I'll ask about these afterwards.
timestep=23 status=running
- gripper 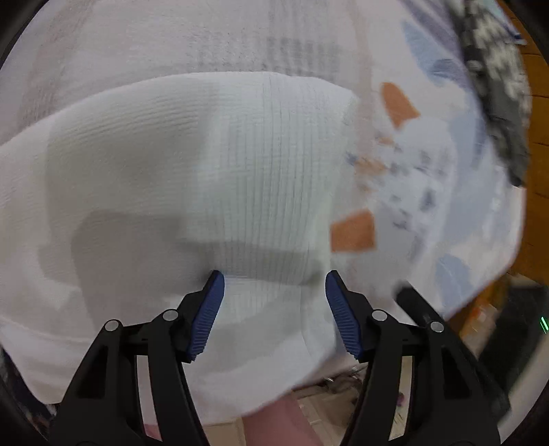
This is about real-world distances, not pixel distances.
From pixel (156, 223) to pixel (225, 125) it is 2.2 in.
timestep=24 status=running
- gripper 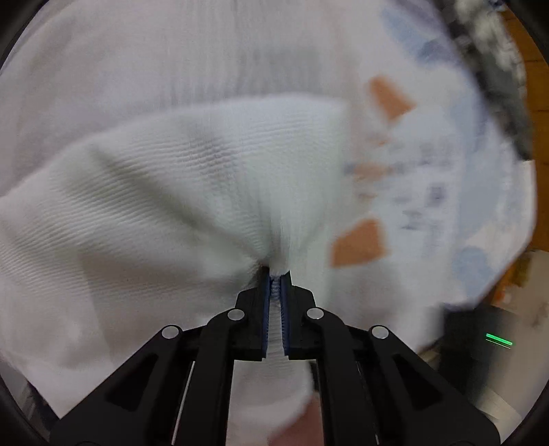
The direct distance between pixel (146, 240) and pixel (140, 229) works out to 0.2 in.
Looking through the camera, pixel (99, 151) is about 2.8 in away.
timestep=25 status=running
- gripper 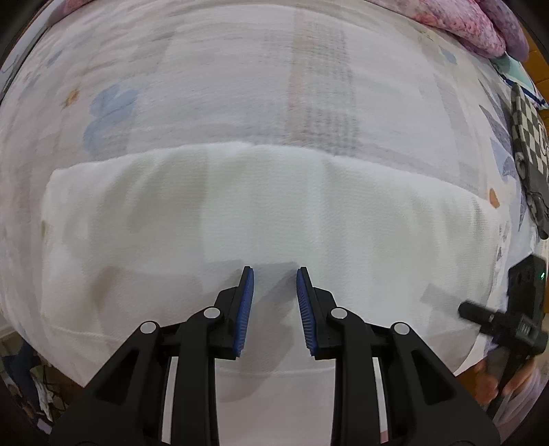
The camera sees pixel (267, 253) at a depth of 4.9 in.
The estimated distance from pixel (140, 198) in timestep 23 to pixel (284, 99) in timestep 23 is 3.1 in.
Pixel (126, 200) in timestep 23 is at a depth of 3.2 in.
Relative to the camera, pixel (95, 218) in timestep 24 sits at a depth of 3.0 in.
